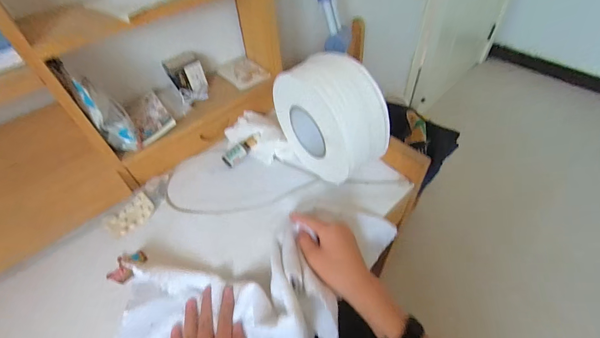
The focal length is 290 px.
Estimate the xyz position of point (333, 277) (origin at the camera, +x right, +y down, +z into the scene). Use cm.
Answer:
(4.6, 14.9, 39.7)

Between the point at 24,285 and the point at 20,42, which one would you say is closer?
the point at 20,42

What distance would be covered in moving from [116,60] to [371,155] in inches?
19.82

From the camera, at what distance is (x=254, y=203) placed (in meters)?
0.590

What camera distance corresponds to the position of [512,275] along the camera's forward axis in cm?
118.3

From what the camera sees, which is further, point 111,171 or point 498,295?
point 498,295

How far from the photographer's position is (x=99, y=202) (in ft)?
1.750

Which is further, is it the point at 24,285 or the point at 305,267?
the point at 24,285

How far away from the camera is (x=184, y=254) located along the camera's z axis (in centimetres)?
48.2

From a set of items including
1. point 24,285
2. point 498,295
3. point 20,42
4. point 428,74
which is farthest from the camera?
point 428,74

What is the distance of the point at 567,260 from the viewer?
47.36 inches

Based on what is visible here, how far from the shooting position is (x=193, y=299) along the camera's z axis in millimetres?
424

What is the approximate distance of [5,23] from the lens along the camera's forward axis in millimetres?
348

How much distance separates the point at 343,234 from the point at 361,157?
126 mm

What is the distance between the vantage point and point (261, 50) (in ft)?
2.192

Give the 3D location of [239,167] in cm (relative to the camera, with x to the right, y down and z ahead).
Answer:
(-12.6, -0.3, 60.2)

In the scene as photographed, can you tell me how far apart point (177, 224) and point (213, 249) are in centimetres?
9.1

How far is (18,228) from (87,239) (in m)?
0.102

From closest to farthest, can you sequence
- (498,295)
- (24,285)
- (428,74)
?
(24,285) → (498,295) → (428,74)

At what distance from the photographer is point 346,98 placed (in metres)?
0.412

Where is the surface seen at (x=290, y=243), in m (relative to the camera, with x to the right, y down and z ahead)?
(-0.014, 0.114, 0.444)

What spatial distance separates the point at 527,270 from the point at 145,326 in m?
1.379

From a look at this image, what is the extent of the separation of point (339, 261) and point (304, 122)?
0.236 meters
